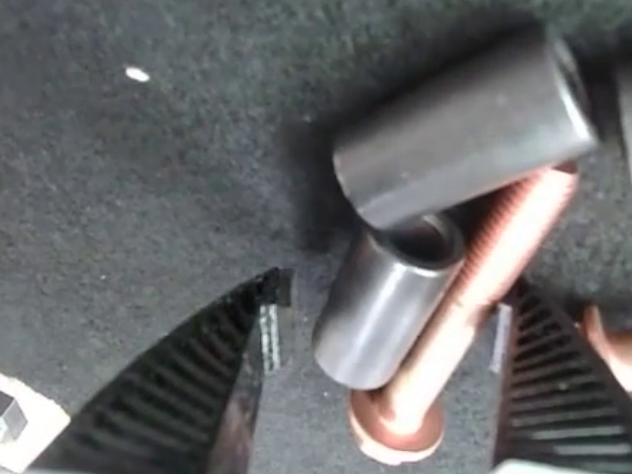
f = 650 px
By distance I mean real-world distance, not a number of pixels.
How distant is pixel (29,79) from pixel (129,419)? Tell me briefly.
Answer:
Somewhere around 69 millimetres.
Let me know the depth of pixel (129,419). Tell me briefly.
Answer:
93 millimetres, roughly.
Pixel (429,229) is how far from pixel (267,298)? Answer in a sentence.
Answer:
I'd say 32 millimetres.
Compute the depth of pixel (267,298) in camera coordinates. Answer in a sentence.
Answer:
The camera is 121 millimetres from pixel (267,298).
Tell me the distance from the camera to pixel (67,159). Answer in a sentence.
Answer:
It's about 135 millimetres away.
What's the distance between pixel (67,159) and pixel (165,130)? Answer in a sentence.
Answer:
That's roughly 25 millimetres.
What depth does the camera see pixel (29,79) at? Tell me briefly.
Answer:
Roughly 123 millimetres.
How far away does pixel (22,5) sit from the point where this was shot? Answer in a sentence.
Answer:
That's 112 millimetres.
